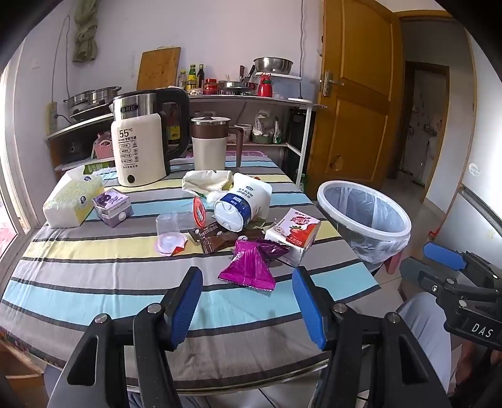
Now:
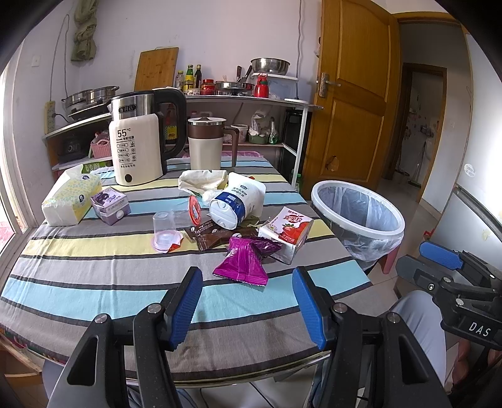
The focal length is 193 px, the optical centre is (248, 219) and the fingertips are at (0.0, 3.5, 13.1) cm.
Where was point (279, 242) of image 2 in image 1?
[287, 245]
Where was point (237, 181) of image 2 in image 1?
[242, 182]
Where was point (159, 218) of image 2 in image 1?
[162, 220]
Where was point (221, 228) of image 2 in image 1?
[226, 230]
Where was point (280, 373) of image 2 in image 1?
[287, 379]
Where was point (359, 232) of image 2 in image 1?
[366, 234]
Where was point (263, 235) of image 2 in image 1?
[269, 238]
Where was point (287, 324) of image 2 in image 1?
[294, 330]
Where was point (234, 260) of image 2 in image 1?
[241, 264]
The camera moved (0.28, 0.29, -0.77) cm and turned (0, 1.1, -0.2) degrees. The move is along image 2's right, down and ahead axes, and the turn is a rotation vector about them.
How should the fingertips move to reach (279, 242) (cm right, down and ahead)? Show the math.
In image 1: (287, 245)
Lens distortion: small
Without the rotation = (287, 245) rotated by (0, -1.1, 0.2) degrees = (283, 245)
Parallax in x = 283 - 279 = 4 px, too small to triangulate
Depth by eye ≈ 21.9 cm
Right of the camera = (x - centre x) · depth / focal length = (279 - 248) · 21.9 / 193 = 3.5 cm
Down from the camera = (y - centre y) · depth / focal length = (242 - 219) · 21.9 / 193 = 2.6 cm
From the fingertips = (right, down, depth) - fingertips = (3.5, 2.6, 21.9) - (0.0, 3.5, 13.1) = (3.5, -0.9, 8.8) cm
Would closing now pinch that exact spot? no
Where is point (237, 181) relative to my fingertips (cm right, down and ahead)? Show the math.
In image 1: (242, 182)
Lens distortion: small
Without the rotation = (242, 182) rotated by (0, -1.1, 0.2) degrees = (238, 182)
Parallax in x = 238 - 237 = 1 px, too small to triangulate
Depth by eye ≈ 27.7 cm
Right of the camera = (x - centre x) · depth / focal length = (237 - 248) · 27.7 / 193 = -1.6 cm
Down from the camera = (y - centre y) · depth / focal length = (181 - 219) · 27.7 / 193 = -5.5 cm
From the fingertips = (right, down, depth) - fingertips = (-1.6, -5.5, 27.7) - (0.0, 3.5, 13.1) = (-1.6, -9.0, 14.6) cm
Would closing now pinch that exact spot? no
